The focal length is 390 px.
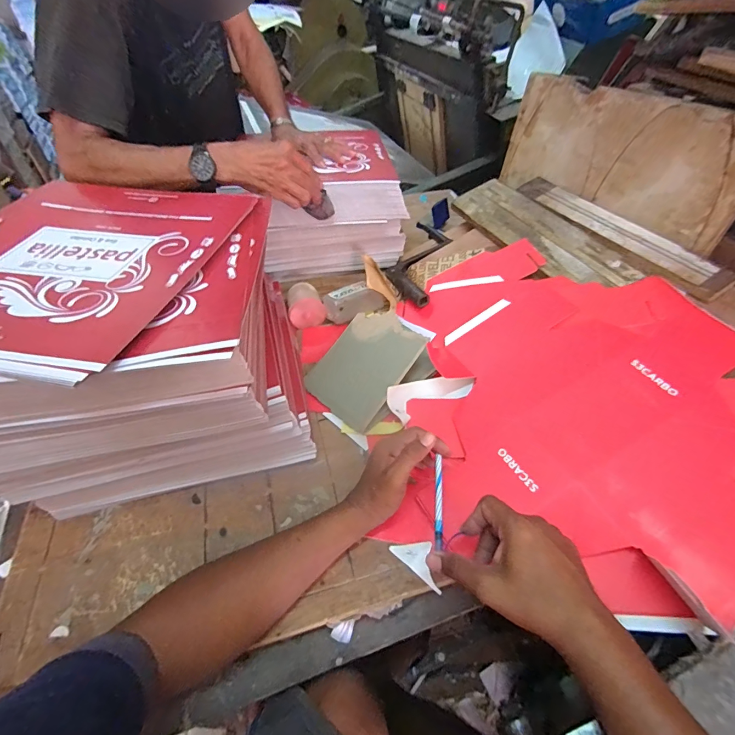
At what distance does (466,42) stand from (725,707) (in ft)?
4.269

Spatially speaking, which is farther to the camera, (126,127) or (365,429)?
(126,127)

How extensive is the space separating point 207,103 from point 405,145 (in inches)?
41.96

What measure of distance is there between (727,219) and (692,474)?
1.356ft

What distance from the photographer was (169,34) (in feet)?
2.148

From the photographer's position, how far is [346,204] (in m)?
0.704

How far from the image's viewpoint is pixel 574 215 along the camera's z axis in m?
0.712

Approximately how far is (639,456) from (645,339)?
0.178 metres

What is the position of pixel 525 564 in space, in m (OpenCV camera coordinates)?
(0.129, 0.161, 0.316)

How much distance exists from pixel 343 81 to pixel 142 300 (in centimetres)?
263.4

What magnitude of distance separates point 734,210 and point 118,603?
3.168 feet

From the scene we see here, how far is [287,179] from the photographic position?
1.982ft

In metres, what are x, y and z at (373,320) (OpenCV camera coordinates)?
(0.009, -0.075, 0.621)

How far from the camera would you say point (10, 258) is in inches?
17.57

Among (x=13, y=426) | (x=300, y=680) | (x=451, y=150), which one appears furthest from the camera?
(x=451, y=150)

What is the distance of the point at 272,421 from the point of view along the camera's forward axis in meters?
0.455

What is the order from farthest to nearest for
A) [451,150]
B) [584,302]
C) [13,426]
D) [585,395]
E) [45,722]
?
[451,150] > [584,302] > [585,395] > [13,426] > [45,722]

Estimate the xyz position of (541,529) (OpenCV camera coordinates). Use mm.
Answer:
(152, 141, 337)

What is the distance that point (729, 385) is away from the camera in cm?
48.8

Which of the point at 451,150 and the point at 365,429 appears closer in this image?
the point at 365,429

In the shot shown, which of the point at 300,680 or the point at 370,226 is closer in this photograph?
the point at 300,680

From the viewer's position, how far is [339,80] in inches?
94.02

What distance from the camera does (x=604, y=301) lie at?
591 mm
